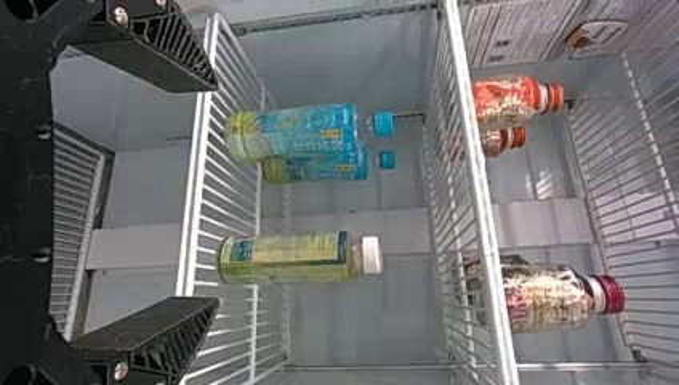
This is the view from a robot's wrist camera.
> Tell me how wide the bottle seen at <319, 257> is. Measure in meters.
It measures about 0.053m.
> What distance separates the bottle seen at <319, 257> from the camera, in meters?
It's roughly 0.385m from the lens.
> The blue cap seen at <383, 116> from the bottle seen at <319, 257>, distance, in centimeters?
Approximately 18.6cm.
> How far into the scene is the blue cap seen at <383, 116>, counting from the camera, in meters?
Roughly 0.426m from the viewpoint.
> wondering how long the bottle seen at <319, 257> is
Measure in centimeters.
Somewhere around 18.8cm.
